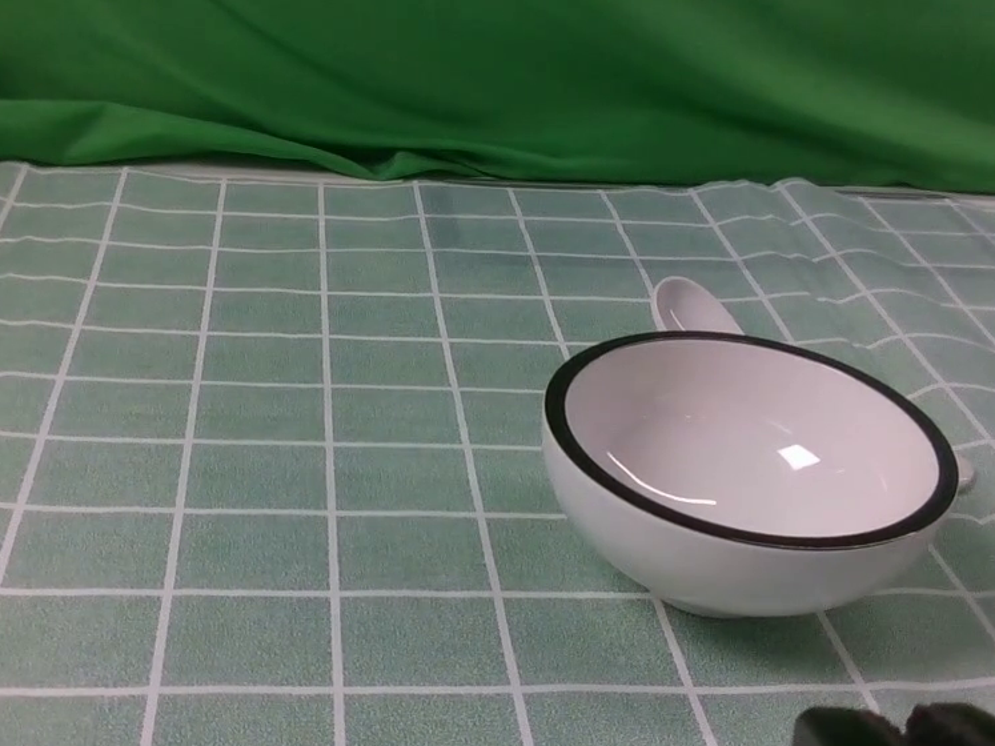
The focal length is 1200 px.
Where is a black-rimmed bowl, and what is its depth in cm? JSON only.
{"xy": [743, 470], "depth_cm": 37.8}
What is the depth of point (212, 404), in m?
0.435
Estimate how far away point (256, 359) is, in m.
0.463
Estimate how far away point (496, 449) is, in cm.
42.3
